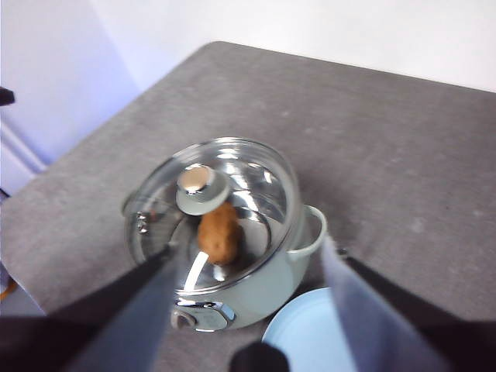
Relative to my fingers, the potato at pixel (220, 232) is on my left.
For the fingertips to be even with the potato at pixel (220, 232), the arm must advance 303 mm.
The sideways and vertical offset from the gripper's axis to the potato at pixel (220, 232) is 45 mm left and 160 mm down.
